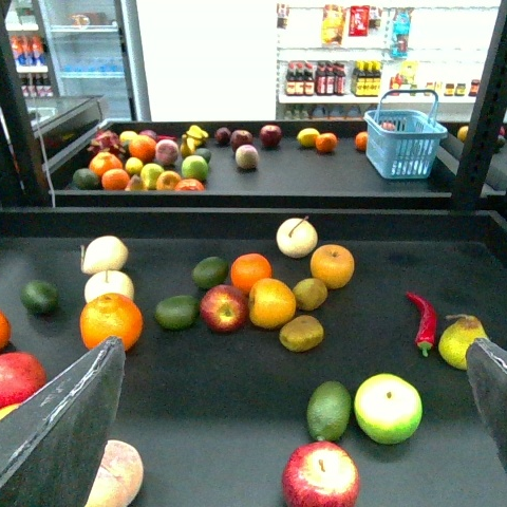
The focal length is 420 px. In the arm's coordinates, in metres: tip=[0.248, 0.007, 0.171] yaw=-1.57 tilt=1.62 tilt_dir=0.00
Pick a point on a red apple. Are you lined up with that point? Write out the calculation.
Red apple: pixel (319, 475)
Where the gripper would land if it went straight down: below the picture
Gap right in the picture ≈ 0.048 m
Gap up in the picture ≈ 0.204 m
Picture right, in the arm's axes = (cos(yaw), sin(yaw)) = (cos(-1.57), sin(-1.57)) = (0.001, -1.000)
Picture up, in the arm's axes = (-sin(yaw), cos(yaw)) = (1.000, 0.001)
Move = gap right * picture right + gap up * picture up = 0.048 * (0.001, -1.000) + 0.204 * (1.000, 0.001) = (0.204, -0.048) m
New position = tip + move = (0.248, 0.007) + (0.204, -0.048) = (0.452, -0.041) m
Length of the move = sqrt(0.204^2 + (-0.048)^2) = 0.210 m
Lined up (within 0.02 m)? 0.210 >= 0.02, so no
